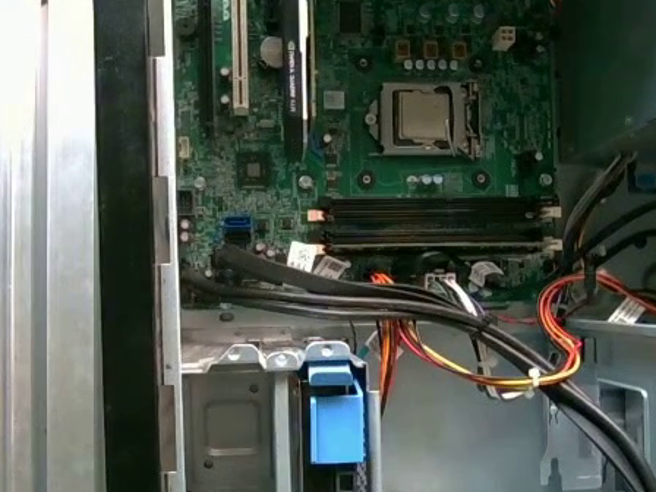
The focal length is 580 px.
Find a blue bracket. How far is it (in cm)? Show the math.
Location: (338, 400)
Edge pixels: (335, 361), (339, 462)
Size in pixels = sqrt((339 - 335)**2 + (462 - 361)**2) = 101 px
True size ~ 4.0 cm
Depth = focal length * true size / size in pixels = 580 * 4.0 / 101 = 23.0 cm
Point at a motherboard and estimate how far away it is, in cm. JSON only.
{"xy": [365, 82], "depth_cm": 36.7}
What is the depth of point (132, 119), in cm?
20.2
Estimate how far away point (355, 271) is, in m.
0.351
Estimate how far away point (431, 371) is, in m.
0.389
